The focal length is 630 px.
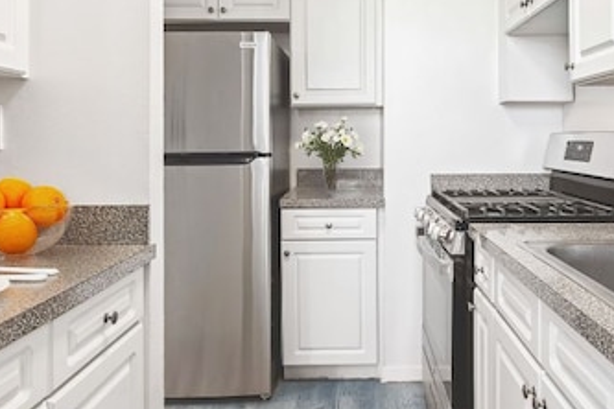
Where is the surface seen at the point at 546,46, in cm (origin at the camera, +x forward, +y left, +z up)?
(277, -112, 74)

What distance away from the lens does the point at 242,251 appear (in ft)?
9.53

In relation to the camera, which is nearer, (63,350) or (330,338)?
(63,350)

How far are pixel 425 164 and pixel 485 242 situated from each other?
1.30m

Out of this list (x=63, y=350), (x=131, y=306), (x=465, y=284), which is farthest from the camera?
(x=465, y=284)

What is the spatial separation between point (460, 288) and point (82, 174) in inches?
46.9

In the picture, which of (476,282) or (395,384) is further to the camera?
(395,384)

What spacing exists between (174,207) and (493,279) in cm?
161

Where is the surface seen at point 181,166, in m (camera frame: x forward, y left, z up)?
(2.88, 0.55, 0.18)

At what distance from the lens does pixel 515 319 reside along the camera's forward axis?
1485 millimetres

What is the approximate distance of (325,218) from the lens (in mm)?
3082

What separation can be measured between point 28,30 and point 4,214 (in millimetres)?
528

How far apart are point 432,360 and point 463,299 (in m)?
0.58

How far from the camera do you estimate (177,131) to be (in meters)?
2.87

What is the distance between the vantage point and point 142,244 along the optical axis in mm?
1766

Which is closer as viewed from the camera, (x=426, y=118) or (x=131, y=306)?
(x=131, y=306)

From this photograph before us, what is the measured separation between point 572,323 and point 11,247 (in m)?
1.20

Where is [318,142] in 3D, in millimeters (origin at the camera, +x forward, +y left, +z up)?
(3312, -65, 329)

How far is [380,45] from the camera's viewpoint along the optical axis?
3.27 m

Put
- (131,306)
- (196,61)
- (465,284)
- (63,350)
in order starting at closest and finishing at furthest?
(63,350)
(131,306)
(465,284)
(196,61)

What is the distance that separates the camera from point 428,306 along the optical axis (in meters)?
2.66

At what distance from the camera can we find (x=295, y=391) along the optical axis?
3.12 metres

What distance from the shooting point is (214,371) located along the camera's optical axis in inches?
118
